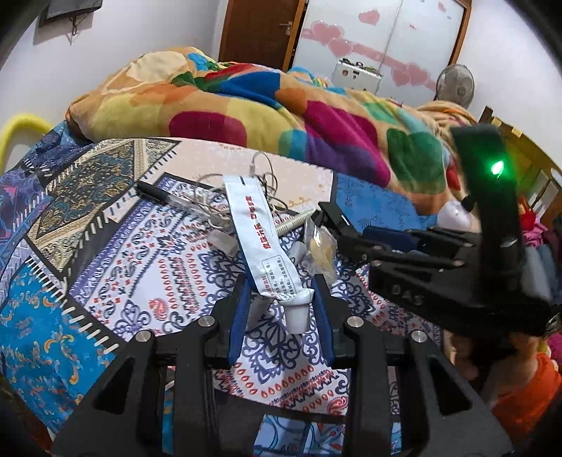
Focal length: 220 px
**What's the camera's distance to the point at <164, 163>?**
It's roughly 23.4 cm from the lens.

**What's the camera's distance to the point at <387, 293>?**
It's roughly 10.5 cm from the lens.

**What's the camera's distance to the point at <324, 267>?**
It's roughly 16.9 cm from the lens.

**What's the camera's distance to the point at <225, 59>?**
It's roughly 200.1 cm from the lens.

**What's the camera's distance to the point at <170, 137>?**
It's roughly 30.7 cm from the lens.

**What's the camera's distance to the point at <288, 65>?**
It's roughly 155.9 cm from the lens.

